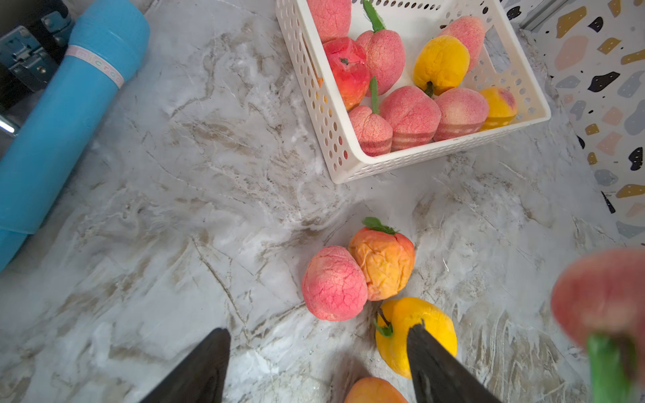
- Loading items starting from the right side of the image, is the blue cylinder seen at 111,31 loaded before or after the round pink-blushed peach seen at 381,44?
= after
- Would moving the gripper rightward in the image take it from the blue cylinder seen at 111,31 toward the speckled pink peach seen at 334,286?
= yes
